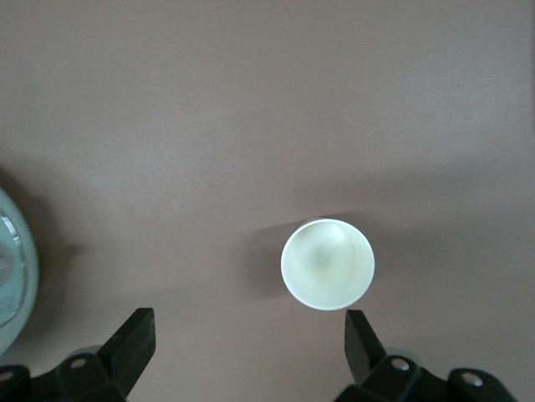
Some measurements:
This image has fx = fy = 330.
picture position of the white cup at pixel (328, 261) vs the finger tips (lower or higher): Higher.
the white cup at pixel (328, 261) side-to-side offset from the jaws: Right: 7.3 centimeters.
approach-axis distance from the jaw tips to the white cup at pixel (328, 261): 18.5 centimeters.
